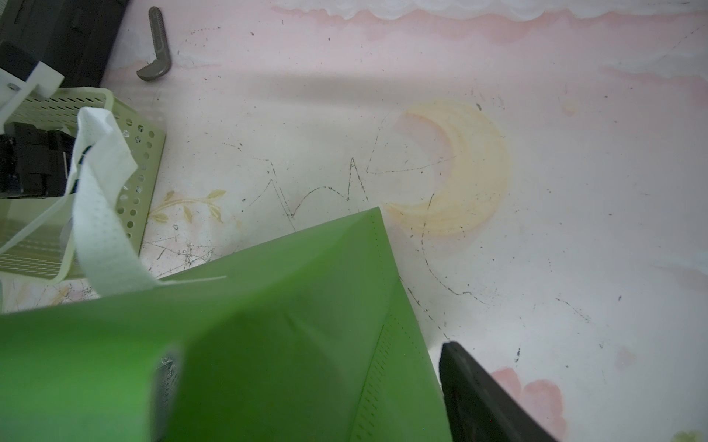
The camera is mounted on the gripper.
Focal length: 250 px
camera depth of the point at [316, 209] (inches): 11.9
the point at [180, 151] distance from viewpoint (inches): 14.1
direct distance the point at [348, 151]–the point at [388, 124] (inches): 2.3
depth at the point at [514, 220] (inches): 10.3
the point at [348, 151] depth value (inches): 12.1
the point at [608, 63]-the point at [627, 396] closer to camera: point at [627, 396]
